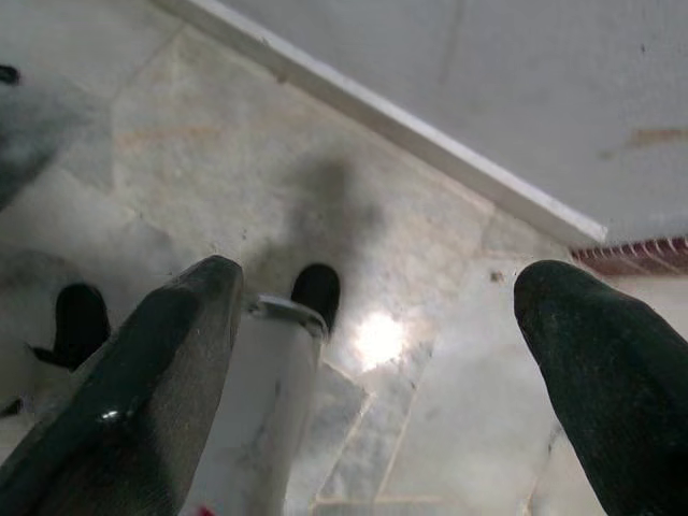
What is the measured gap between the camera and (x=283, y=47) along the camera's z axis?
0.554 meters

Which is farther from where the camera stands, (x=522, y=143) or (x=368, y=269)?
(x=368, y=269)

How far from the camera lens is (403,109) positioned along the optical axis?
53.3 cm

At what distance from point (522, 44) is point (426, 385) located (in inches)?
17.66

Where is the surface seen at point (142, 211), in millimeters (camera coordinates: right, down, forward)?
(-298, -60, 642)

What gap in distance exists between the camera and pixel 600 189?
44.3cm

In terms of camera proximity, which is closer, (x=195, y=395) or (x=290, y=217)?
(x=195, y=395)

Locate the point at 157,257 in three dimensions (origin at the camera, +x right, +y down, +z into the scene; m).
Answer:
(-0.274, 0.008, 0.637)

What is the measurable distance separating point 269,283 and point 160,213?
0.630ft

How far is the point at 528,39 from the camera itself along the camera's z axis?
1.013 feet

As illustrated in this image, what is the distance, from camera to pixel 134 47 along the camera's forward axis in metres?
0.655

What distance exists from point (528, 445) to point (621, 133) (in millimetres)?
445

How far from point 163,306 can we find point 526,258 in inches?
24.23

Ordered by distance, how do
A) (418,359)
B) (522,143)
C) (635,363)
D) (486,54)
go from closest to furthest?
(635,363), (486,54), (522,143), (418,359)

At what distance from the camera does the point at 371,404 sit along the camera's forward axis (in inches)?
24.07

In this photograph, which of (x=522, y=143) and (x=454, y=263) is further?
(x=454, y=263)

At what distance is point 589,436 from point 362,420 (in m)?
0.575

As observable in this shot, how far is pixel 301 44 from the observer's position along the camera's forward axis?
0.520 metres

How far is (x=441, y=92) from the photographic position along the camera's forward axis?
17.49 inches

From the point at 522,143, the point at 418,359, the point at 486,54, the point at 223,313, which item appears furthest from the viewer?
the point at 418,359

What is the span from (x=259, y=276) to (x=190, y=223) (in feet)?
0.424

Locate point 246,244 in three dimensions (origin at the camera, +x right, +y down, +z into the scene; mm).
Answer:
(-142, -10, 633)

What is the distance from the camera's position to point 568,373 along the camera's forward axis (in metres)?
0.080
